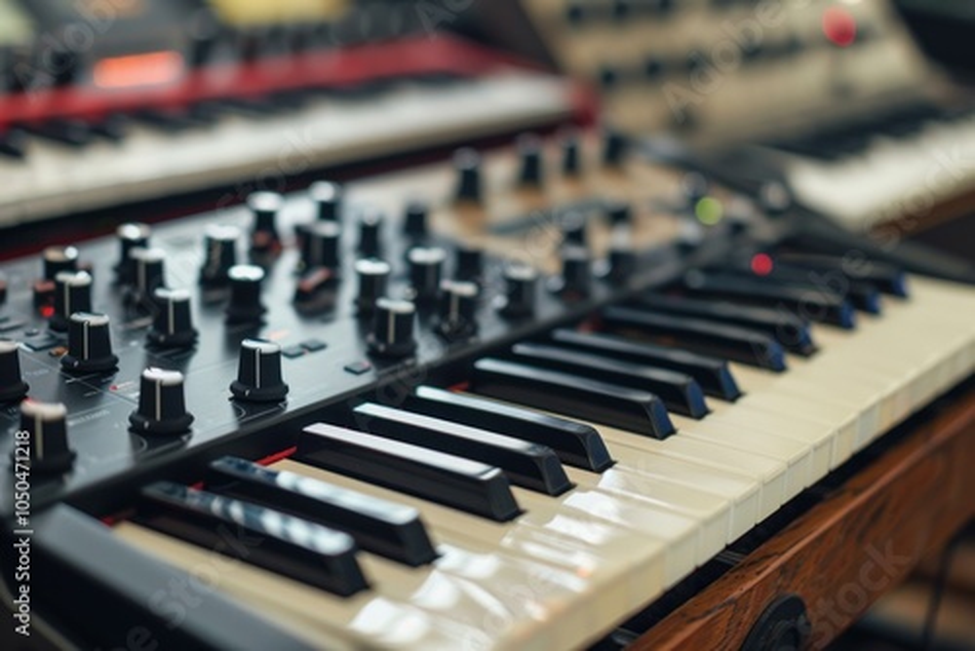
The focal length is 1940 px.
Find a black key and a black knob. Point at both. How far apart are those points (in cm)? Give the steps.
Black key: pixel (328, 507), depth: about 57.3 cm
Black knob: pixel (47, 435), depth: about 57.3 cm
Offset across the image: about 8.5 cm
Depth offset = 57.3 - 57.3 = 0.0 cm
Distance = sqrt(offset across the image^2 + depth offset^2) = sqrt(8.5^2 + 0.0^2) = 8.5 cm
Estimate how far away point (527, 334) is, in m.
0.750
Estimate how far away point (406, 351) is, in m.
0.689
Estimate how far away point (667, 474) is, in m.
0.634
